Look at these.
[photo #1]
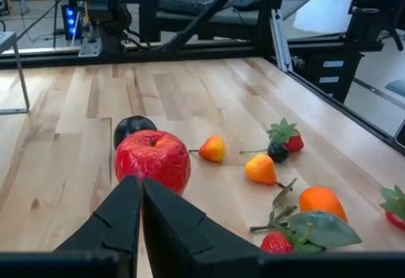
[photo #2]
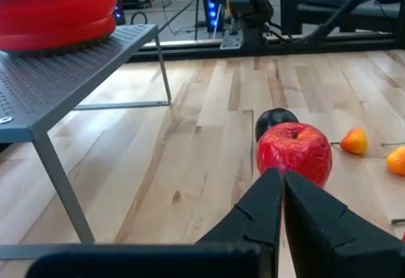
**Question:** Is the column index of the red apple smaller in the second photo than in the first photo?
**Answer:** no

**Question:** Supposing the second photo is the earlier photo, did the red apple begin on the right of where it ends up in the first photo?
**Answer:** yes

